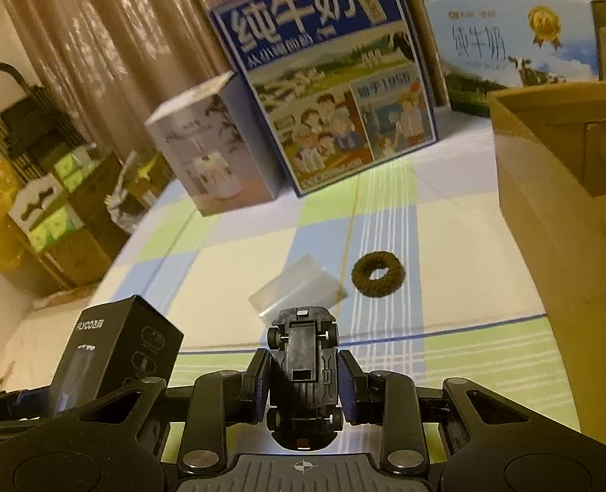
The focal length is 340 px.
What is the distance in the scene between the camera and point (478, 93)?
0.461 meters

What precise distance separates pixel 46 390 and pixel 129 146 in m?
1.735

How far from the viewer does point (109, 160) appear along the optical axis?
121.3 cm

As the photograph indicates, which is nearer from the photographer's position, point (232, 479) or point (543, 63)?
point (232, 479)

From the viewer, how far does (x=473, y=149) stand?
0.421 metres

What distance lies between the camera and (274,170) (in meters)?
0.505

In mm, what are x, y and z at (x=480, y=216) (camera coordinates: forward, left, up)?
(326, -182, 33)

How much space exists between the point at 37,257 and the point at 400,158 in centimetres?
138.3

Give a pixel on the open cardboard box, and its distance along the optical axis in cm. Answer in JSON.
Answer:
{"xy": [583, 250], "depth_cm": 13.6}

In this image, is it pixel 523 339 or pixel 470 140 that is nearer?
pixel 523 339

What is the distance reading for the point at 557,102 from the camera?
0.228 meters

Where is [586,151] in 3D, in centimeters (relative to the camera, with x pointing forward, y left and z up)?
(24.8, -27.4, 10.0)

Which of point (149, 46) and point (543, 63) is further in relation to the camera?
point (149, 46)

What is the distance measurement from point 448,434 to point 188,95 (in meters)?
0.494

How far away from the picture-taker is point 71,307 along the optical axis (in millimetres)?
1110

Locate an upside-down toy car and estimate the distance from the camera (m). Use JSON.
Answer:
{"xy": [303, 372], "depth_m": 0.129}

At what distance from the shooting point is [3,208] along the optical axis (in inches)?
41.37

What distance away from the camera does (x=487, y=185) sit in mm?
358

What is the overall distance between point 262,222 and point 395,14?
0.326 metres
